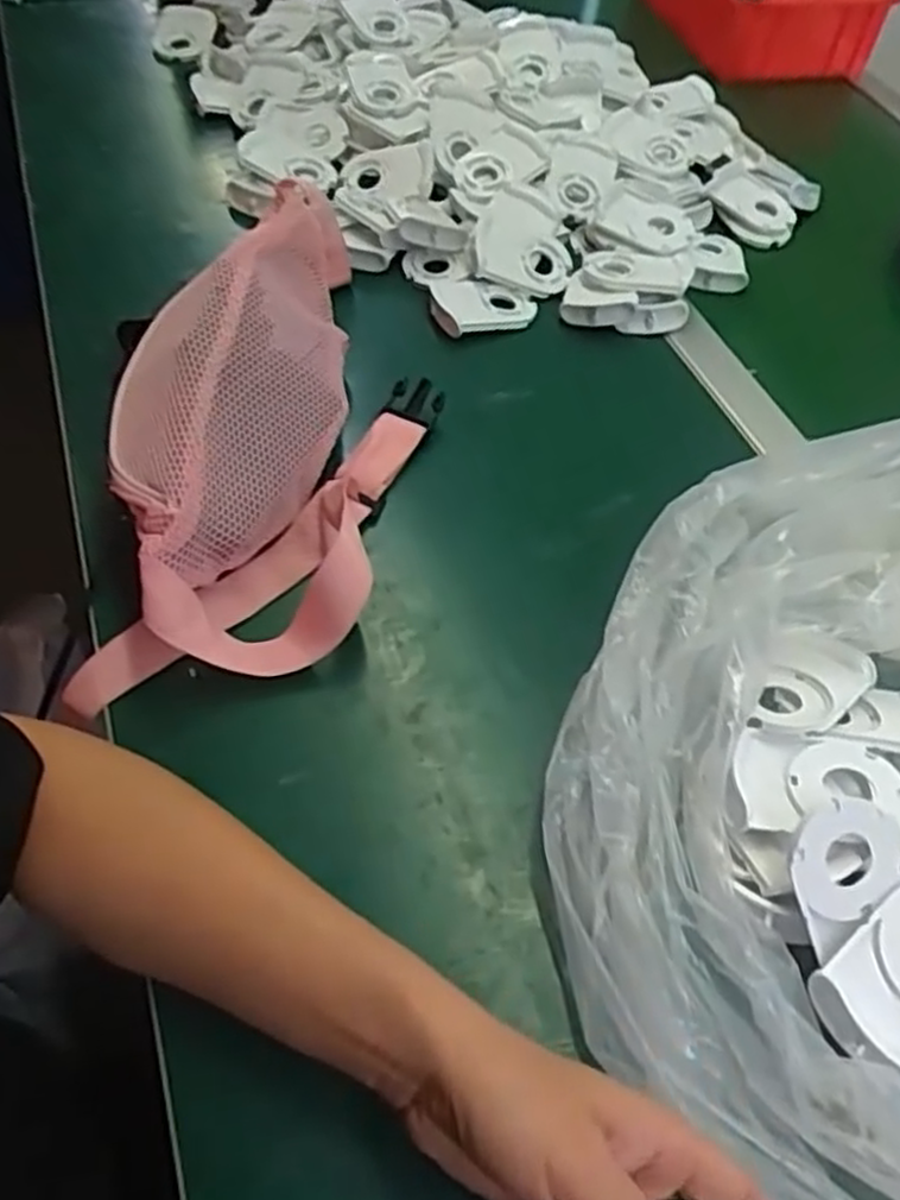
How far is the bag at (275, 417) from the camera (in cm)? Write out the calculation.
Edges: (293, 179), (86, 716)
Real size ≈ 35.2 cm
Size in pixels = √((293 − 86)² + (716 − 179)²) = 576 px
Focal length ≈ 870 px
Depth = focal length × real size / size in pixels = 870 × 35.2 / 576 = 53.2 cm
